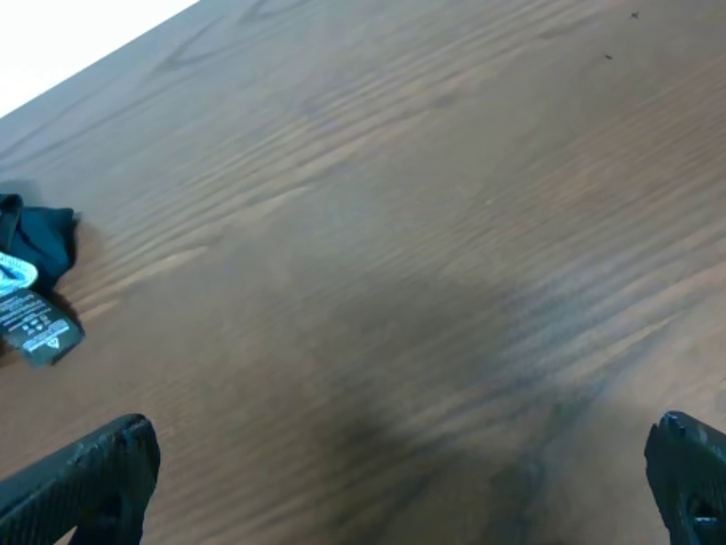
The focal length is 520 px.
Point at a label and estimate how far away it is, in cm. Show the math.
Pixel: (32, 322)
Edge pixels: (0, 296), (65, 354)
Size in pixels = sqrt((65 - 0)^2 + (354 - 296)^2) = 87 px
Physical size: about 5.1 cm
Depth = focal length * physical size / size in pixels = 520 * 5.1 / 87 = 30.5 cm
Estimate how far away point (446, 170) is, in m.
0.285
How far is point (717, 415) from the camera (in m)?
0.178
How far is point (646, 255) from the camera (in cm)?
22.0
